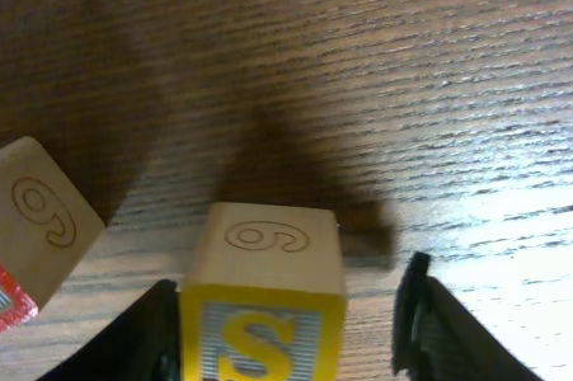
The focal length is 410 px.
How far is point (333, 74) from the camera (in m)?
0.090
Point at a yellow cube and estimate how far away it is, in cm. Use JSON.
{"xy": [264, 282], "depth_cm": 7.3}
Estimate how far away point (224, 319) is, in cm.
7.4
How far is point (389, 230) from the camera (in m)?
0.102
